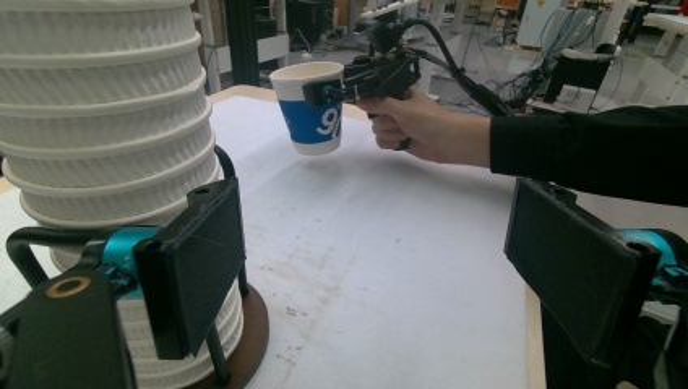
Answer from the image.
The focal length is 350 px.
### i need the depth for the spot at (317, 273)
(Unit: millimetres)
Maybe 292 millimetres.

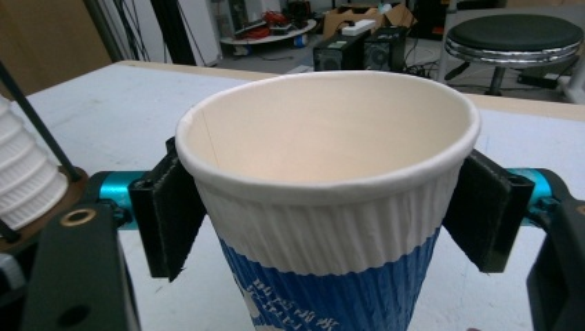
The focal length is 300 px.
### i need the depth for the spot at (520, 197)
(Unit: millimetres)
Maybe 70 millimetres.

